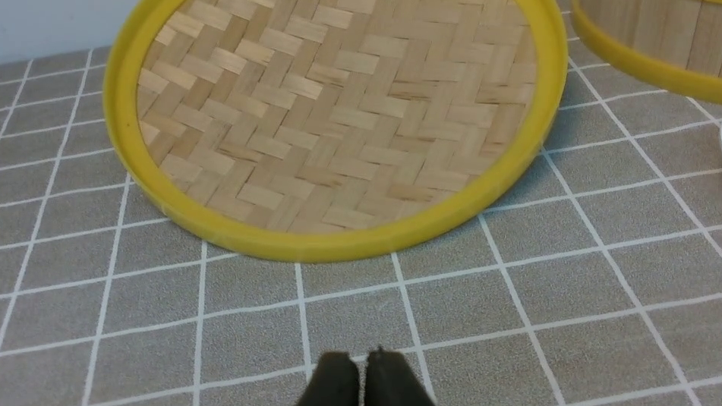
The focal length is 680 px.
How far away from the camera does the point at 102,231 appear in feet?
1.22

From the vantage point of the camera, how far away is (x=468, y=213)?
1.119 feet

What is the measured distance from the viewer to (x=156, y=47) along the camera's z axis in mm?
427

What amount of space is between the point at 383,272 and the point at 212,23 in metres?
0.21

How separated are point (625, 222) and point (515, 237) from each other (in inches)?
2.08

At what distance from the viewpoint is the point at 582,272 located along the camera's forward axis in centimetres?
31.4

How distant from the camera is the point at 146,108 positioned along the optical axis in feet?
1.32

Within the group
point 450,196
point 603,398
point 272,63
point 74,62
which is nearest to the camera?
point 603,398

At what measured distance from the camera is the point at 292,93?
0.42m

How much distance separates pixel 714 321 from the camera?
11.27 inches

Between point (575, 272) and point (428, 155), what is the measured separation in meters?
0.10

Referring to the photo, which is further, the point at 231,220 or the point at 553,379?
the point at 231,220

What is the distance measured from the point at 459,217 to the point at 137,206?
0.18 meters

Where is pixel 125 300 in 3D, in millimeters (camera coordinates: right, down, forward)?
(-115, 47, 331)

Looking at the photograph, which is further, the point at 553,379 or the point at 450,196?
the point at 450,196

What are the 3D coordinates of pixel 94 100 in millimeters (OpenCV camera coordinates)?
(-190, -73, 489)

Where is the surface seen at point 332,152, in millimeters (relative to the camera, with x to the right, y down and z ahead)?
(-16, -29, 387)

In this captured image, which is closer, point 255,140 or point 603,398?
point 603,398

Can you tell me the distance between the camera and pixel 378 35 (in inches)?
17.17

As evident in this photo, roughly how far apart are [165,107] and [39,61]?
0.680 ft

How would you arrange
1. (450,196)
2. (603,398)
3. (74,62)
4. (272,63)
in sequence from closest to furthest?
(603,398) → (450,196) → (272,63) → (74,62)

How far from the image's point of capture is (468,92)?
0.40 meters

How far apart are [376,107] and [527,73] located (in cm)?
8.7
